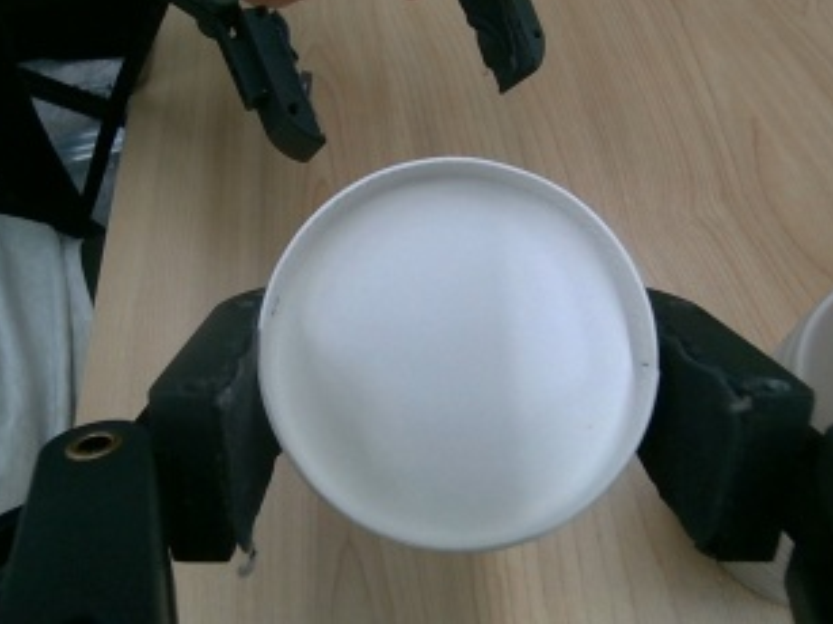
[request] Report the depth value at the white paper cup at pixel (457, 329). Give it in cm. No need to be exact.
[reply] About 8 centimeters.
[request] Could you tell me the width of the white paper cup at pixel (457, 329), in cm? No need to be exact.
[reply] I'd estimate 5 centimeters.
